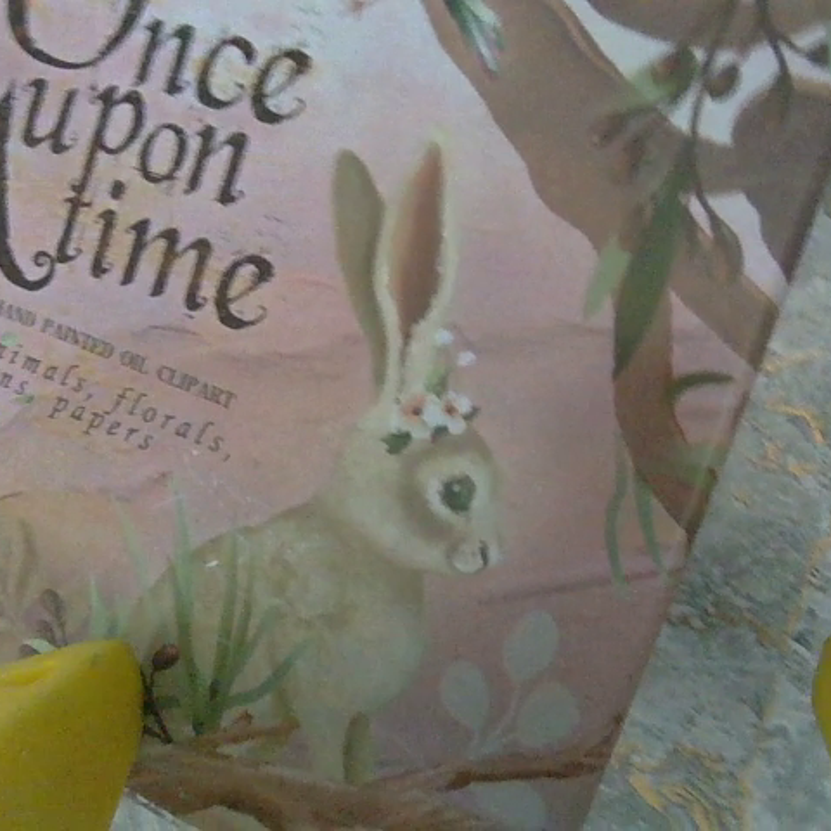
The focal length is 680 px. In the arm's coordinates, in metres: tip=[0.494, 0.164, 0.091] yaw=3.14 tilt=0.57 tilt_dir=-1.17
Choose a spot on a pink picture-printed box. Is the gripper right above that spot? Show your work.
Pink picture-printed box: at (347, 321)
Where the gripper would land: (482, 672)
Gap right in the picture ~ -0.016 m
Gap up in the picture ~ 0.049 m
Picture right, in the arm's axes = (cos(yaw), sin(yaw)) = (cos(3.14), sin(3.14)) = (-1.000, 0.002)
Picture up, in the arm's axes = (-sin(yaw), cos(yaw)) = (-0.002, -1.000)
Move = gap right * picture right + gap up * picture up = -0.016 * (-1.000, 0.002) + 0.049 * (-0.002, -1.000) = (0.016, -0.049) m
Goal = tip + move = (0.494, 0.164) + (0.016, -0.049) = (0.510, 0.115) m
Length of the move = sqrt(0.016**2 + (-0.049)**2) = 0.052 m
Lined up (within 0.02 m)? 0.052 >= 0.02, so no
